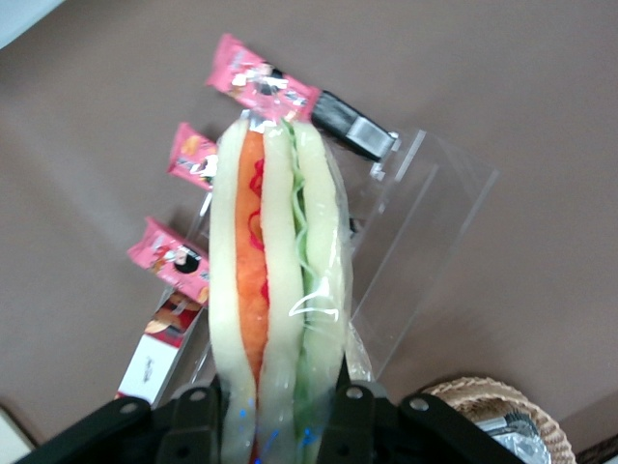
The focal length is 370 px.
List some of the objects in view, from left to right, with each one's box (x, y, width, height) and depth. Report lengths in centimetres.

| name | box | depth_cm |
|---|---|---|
| pink snack packet | [127, 218, 83, 86] | 41.6 |
| clear plastic container | [154, 130, 344, 275] | 46.7 |
| pink snack packet | [168, 122, 49, 68] | 39.2 |
| pink snack packet | [206, 34, 116, 87] | 37.4 |
| woven wicker basket | [424, 378, 152, 86] | 44.7 |
| silver plastic packet | [476, 413, 75, 51] | 42.9 |

